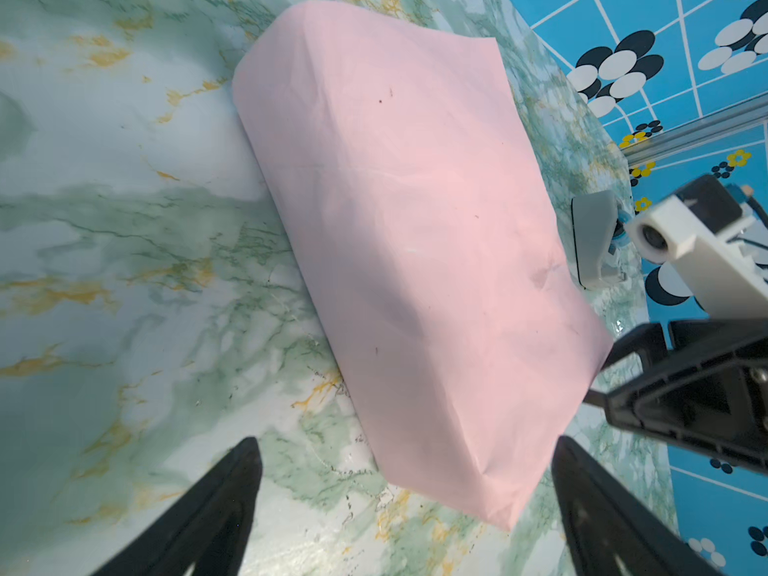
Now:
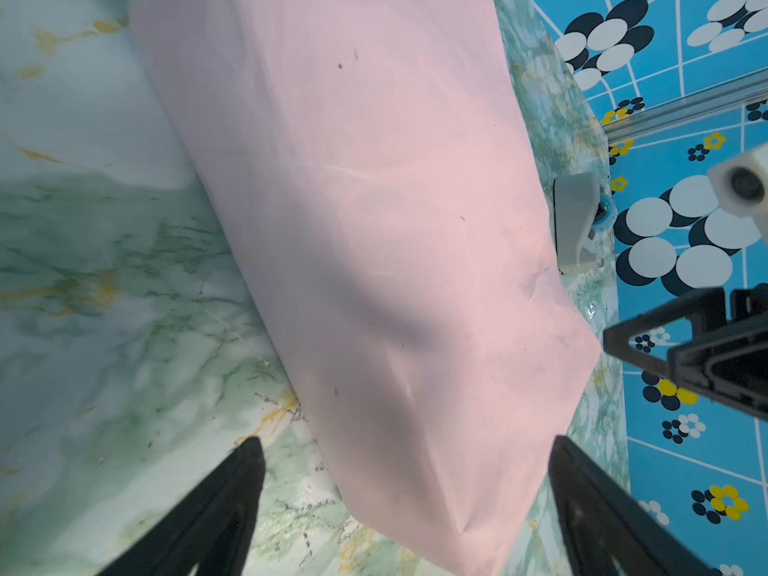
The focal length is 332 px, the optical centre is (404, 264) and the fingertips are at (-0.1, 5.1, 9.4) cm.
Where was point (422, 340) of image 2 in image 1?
[443, 308]
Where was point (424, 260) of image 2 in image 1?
[443, 245]
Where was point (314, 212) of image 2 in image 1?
[359, 207]
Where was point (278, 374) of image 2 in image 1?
[326, 353]
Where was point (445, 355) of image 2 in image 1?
[464, 324]
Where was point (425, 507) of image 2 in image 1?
[449, 451]
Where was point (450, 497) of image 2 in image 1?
[471, 441]
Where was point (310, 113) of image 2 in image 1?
[357, 134]
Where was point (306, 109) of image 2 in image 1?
[354, 132]
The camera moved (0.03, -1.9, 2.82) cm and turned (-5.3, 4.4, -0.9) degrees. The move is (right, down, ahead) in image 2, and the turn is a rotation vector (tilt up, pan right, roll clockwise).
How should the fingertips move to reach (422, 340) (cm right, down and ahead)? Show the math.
Same point in image 1: (443, 308)
Lens distortion: small
Corrected for the turn = (443, 308) rotated by (5.3, -4.4, 0.9) degrees = (417, 277)
Parallax in y = 277 - 340 = -63 px
Pixels from centre = 277 - 264 = 13 px
Depth = (focal length · move down - pixels from centre · move ahead) / parallax = (332 · (-1.9) - 13 · 2.82) / (-63) = (-630.8 - 36.66) / (-63) = -667.46 / (-63) = 10.6 cm
Right of the camera = (x - centre x) · depth / focal length = (422 - 404) · 10.6 / 332 = 0.6 cm
Down from the camera = (y - centre y) · depth / focal length = (340 - 264) · 10.6 / 332 = 2.4 cm
Offset = (right, down, depth) - fingertips = (0.6, 2.4, 10.6) - (-0.1, 5.1, 9.4) = (0.7, -2.7, 1.2) cm
Between the fingers? no
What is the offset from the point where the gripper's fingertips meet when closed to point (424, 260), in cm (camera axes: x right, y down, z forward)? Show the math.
Same point in image 1: (443, 245)
Lens distortion: small
Corrected for the turn = (443, 245) rotated by (5.3, -4.4, 0.9) degrees = (418, 215)
Parallax in y = 215 - 260 = -45 px
Pixels from centre = 215 - 264 = -49 px
Depth = (focal length · move down - pixels from centre · move ahead) / parallax = (332 · (-1.9) - (-49) · 2.82) / (-45) = (-630.8 - (-138.18)) / (-45) = -492.62 / (-45) = 10.9 cm
Right of the camera = (x - centre x) · depth / focal length = (424 - 404) · 10.9 / 332 = 0.7 cm
Down from the camera = (y - centre y) · depth / focal length = (260 - 264) · 10.9 / 332 = -0.1 cm
Offset = (right, down, depth) - fingertips = (0.7, -0.1, 10.9) - (-0.1, 5.1, 9.4) = (0.8, -5.2, 1.5) cm
Between the fingers? no
